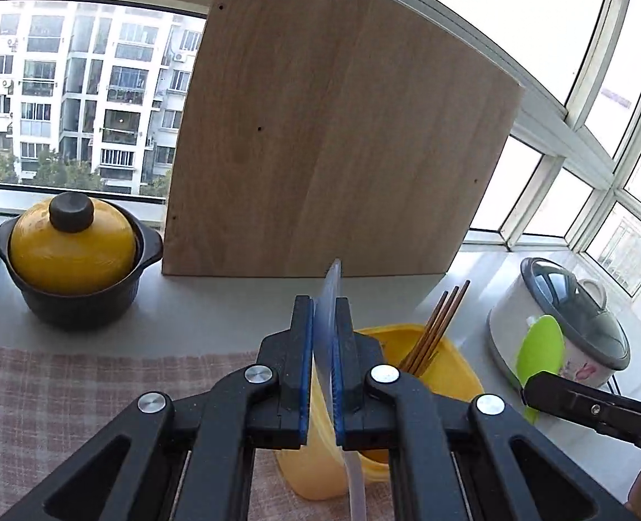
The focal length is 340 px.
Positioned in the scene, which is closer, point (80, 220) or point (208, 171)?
point (80, 220)

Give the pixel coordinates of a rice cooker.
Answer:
(567, 330)

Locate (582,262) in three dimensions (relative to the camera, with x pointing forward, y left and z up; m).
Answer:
(1.260, -1.223, -0.049)

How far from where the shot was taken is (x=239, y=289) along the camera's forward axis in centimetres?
45.0

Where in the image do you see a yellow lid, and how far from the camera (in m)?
[72,259], 0.257 m

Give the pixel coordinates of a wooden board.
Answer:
(334, 135)

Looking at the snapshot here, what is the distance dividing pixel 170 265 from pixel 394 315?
0.337 metres

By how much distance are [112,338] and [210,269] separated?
16.6 cm

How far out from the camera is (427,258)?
63.1cm

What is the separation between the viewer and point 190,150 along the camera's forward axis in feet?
1.113

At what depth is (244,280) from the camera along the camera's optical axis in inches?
18.44

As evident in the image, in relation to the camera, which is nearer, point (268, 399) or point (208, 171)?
point (268, 399)

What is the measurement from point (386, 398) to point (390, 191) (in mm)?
450

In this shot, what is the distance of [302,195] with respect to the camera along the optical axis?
0.435 metres

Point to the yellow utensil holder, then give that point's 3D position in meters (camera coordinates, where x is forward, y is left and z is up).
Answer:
(445, 369), at (0.281, -0.110, -0.099)

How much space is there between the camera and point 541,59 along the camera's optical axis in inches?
23.51

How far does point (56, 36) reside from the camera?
0.876 ft

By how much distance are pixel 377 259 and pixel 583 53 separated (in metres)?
0.889

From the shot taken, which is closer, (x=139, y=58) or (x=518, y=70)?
(x=139, y=58)

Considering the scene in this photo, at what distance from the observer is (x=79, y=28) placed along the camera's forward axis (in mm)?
275

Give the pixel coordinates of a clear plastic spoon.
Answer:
(331,284)

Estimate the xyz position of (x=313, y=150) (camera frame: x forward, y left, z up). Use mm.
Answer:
(404, 8, 134)
